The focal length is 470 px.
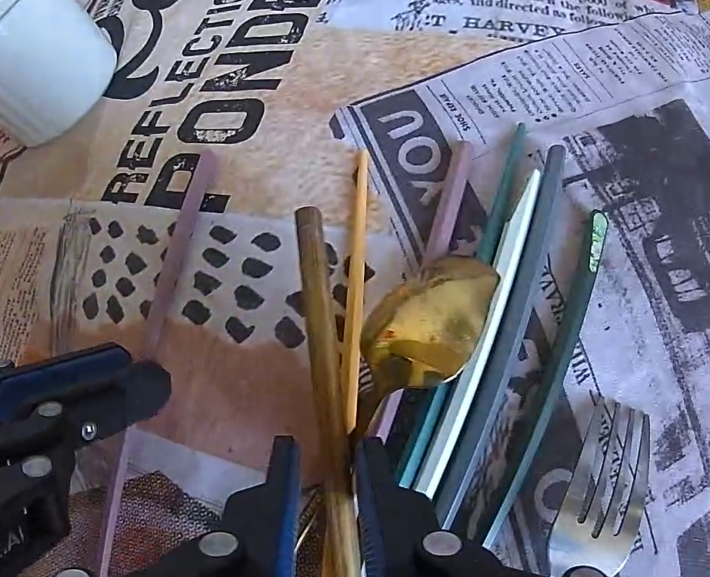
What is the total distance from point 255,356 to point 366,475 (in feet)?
0.216

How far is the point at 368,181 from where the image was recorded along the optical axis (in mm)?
169

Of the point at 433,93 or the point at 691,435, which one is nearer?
the point at 691,435

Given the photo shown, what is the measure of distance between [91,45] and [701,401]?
1.041ft

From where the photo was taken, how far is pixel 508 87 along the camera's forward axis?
0.574ft

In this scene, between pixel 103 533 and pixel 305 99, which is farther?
pixel 305 99

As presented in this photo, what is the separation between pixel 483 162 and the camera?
0.534 ft

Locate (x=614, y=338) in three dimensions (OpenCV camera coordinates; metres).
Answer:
(0.081, 0.014, 0.132)

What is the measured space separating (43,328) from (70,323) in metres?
0.018

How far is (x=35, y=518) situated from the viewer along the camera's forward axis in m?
0.071

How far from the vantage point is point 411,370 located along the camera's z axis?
0.122 m

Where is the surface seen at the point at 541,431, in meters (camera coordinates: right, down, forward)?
(0.055, 0.040, 0.125)

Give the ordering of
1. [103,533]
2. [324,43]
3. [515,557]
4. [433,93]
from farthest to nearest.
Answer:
[324,43], [433,93], [103,533], [515,557]

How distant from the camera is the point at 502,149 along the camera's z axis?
164mm

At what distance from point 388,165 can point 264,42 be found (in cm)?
10.5

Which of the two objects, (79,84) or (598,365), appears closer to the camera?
(598,365)

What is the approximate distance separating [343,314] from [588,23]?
0.185 meters

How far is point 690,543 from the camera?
0.104 metres

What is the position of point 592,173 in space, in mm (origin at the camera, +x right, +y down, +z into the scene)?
(86, -43, 153)

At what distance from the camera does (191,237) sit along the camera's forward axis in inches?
6.87

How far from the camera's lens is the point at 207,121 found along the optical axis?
0.197 meters

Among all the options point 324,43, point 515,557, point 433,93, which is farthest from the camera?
point 324,43

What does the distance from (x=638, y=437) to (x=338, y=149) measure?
0.474 feet
